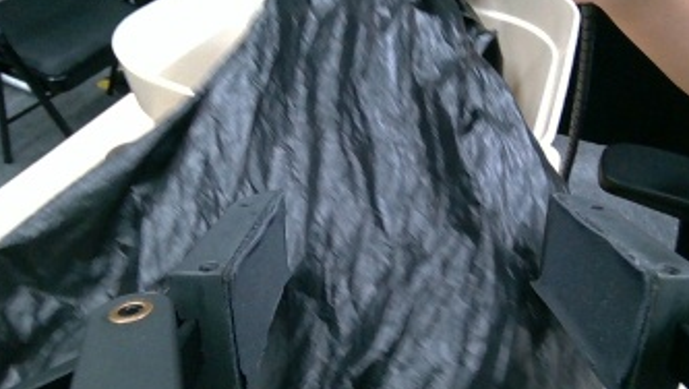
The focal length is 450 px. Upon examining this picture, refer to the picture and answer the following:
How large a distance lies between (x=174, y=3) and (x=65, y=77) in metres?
1.119

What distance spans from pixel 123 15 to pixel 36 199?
93.2 cm

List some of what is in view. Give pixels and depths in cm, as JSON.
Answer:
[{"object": "bag", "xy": [373, 212], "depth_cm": 14.8}]

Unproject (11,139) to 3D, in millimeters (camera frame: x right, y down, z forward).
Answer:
(-1099, -181, 1564)

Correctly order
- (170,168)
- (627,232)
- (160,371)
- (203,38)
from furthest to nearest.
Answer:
(203,38), (170,168), (627,232), (160,371)

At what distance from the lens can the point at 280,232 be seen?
9.9 cm

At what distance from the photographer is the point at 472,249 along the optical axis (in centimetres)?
13.0

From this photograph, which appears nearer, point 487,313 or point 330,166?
point 487,313

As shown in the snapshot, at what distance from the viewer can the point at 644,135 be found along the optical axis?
4.381ft

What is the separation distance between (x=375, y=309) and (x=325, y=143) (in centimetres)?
6.0

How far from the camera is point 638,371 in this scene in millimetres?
70

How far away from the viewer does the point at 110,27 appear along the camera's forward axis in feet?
4.031

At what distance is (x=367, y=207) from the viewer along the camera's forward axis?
14.8 cm

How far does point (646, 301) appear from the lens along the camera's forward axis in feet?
0.221

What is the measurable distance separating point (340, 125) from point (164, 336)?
112mm

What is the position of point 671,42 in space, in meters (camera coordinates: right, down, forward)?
(0.241, -0.112, 0.314)

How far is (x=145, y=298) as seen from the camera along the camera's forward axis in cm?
7.0

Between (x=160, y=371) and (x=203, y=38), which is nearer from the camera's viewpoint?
(x=160, y=371)
